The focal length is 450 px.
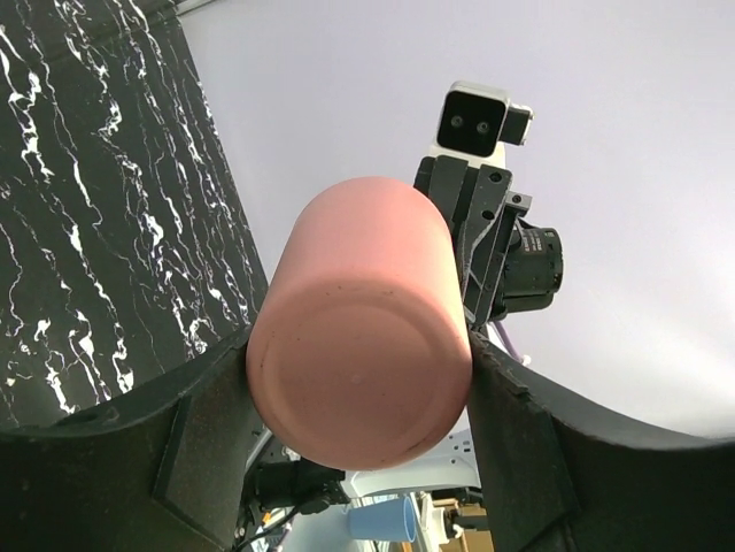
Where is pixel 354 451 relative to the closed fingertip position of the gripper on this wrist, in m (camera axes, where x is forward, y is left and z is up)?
(-0.023, 0.002, -0.029)

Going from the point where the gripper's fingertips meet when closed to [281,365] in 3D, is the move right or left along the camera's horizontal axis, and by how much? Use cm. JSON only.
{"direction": "left", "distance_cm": 2.1}

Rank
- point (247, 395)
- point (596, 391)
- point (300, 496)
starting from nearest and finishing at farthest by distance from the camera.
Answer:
1. point (247, 395)
2. point (300, 496)
3. point (596, 391)

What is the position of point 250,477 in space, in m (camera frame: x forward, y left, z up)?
(0.637, 0.169, -0.282)

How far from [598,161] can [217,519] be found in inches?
32.41

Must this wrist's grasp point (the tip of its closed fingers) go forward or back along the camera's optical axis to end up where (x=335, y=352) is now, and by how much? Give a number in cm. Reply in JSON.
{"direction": "back", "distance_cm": 3.3}

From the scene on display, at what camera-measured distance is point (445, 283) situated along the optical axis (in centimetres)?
12.6

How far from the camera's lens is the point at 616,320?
2.700 feet

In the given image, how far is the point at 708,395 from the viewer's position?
83.2 centimetres

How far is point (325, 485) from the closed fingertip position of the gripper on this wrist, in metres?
0.523

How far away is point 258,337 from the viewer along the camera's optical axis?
115mm

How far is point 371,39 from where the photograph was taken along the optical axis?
76.6 cm

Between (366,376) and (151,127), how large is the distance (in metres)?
0.624

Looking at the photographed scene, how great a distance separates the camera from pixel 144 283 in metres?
0.536

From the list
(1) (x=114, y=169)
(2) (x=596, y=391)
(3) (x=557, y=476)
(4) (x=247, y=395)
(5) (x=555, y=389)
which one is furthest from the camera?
(2) (x=596, y=391)

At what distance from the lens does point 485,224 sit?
264mm

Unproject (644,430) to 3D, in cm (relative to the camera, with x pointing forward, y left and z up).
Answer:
(6.7, -4.2, -2.3)

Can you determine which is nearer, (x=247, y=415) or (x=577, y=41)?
(x=247, y=415)

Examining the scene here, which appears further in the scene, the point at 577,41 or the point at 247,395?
the point at 577,41

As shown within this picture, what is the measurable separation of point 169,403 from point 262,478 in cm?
62.6

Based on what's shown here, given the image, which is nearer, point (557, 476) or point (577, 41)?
point (557, 476)

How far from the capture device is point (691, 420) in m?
0.851

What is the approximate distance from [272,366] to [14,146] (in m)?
0.449

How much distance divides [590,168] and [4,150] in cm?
79.9

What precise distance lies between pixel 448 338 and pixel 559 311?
796 millimetres

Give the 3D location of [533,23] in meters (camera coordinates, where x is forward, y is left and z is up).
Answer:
(0.719, -0.266, 0.416)

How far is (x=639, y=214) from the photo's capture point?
0.767 metres
